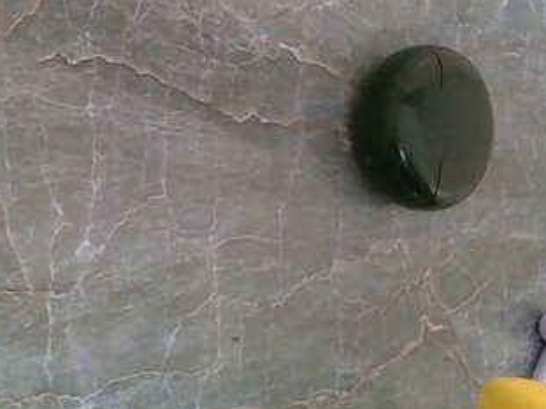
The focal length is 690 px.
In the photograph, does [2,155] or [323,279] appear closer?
[2,155]

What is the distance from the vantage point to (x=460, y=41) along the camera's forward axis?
24.3cm

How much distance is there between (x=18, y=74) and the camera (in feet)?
0.46

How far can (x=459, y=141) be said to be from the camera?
211 mm

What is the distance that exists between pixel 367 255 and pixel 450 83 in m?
0.06

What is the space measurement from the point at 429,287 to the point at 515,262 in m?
0.05

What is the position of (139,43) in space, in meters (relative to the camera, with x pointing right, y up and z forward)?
(-0.032, 0.039, 0.161)

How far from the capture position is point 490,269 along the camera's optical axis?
0.848 feet

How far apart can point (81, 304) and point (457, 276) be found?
138 mm

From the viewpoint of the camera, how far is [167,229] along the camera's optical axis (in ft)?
0.55

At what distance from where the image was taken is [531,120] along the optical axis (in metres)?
0.27

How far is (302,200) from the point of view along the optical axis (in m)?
0.20

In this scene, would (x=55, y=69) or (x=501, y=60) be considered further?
(x=501, y=60)

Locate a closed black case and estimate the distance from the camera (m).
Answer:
[422,125], 0.200 m

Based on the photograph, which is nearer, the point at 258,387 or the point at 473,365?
the point at 258,387

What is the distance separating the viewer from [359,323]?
21.5 cm

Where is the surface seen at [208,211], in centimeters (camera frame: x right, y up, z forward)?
(-1.7, -0.2, 17.6)

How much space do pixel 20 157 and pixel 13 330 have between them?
3.7cm
